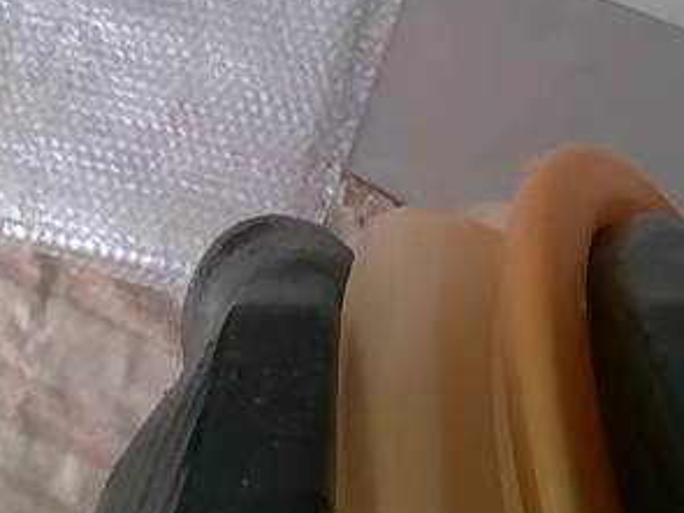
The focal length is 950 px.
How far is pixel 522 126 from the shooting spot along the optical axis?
630 mm

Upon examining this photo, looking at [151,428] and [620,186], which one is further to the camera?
[620,186]

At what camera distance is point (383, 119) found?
635 millimetres

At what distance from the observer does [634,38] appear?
2.034ft

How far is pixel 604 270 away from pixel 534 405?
15 mm

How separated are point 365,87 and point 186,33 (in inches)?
4.95

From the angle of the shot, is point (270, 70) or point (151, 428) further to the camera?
point (270, 70)

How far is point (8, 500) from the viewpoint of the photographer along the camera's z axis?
69.1 centimetres

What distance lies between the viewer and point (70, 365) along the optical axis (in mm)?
674

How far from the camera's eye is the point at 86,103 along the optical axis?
64.5 centimetres

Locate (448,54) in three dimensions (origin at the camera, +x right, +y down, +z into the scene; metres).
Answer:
(0.073, -0.137, 0.628)

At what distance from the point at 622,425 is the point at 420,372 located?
0.058 ft

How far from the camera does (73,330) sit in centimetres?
66.9

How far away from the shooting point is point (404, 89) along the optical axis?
63.2cm

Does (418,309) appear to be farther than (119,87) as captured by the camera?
No

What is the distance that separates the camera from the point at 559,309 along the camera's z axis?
0.256ft

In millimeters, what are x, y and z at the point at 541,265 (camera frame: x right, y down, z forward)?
(17, 1, 81)

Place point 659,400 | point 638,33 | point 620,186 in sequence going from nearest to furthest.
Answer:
point 659,400 < point 620,186 < point 638,33

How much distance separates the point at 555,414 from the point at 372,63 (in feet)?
1.893

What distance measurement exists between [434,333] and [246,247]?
2.4 centimetres

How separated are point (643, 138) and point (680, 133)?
26mm

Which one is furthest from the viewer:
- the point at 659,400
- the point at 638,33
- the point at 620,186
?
the point at 638,33

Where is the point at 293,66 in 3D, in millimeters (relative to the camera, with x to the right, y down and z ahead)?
(-32, -129, 631)
